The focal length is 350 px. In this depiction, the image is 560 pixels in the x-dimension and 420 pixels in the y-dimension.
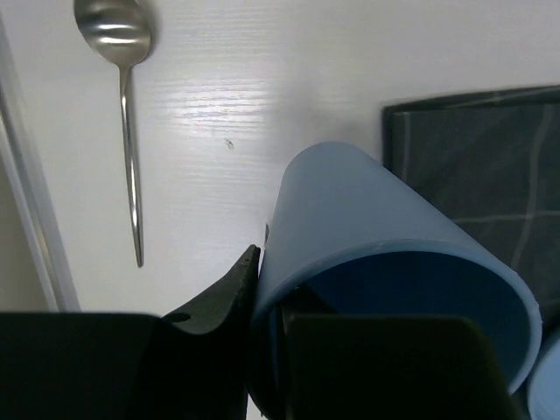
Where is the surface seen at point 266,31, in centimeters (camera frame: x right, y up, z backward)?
(-0.9, 12.3, -23.1)

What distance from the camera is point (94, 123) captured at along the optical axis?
0.855ft

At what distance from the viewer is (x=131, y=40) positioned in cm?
22.8

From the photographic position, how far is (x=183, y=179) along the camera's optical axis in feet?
0.894

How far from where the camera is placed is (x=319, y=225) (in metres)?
0.102

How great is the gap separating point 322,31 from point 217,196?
14.2cm

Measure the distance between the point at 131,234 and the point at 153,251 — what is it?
0.93 inches

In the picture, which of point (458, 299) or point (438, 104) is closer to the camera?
point (458, 299)

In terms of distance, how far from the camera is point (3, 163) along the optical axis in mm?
278

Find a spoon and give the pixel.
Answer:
(128, 131)

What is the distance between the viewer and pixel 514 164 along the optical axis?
248 mm

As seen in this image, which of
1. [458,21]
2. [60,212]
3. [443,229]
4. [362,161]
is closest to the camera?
[443,229]

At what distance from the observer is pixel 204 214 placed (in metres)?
0.282

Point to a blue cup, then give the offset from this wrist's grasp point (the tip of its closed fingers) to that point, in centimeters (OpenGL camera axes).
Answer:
[376, 211], offset (3.4, 1.7, 5.0)

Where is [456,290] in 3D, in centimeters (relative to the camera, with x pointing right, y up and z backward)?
(6.4, -2.8, -12.4)

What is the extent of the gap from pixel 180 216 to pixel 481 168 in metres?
0.235

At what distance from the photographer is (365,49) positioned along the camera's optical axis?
231mm

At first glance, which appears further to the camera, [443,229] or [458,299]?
[458,299]

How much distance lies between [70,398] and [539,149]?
0.301m
